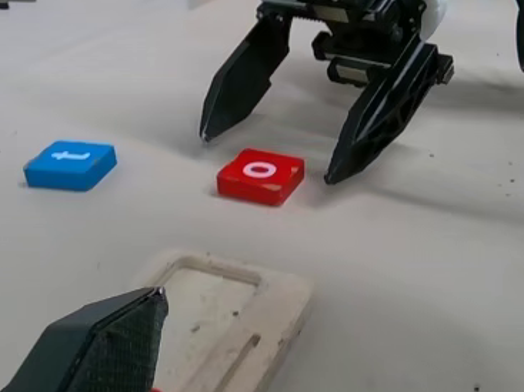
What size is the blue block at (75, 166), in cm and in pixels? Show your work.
Real size ≈ 3.7 cm
Endpoints: (26, 166), (114, 166)
Size in the image = 114 − 26 = 88 px
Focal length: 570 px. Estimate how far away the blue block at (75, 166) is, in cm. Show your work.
Depth = focal length × real size / size in the image = 570 × 3.7 / 88 = 24.0 cm
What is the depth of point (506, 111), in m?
0.32
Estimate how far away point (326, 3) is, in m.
0.25
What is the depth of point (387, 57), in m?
0.26
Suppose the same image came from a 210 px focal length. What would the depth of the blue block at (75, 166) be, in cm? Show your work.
Depth = focal length × real size / size in the image = 210 × 3.7 / 88 = 8.8 cm
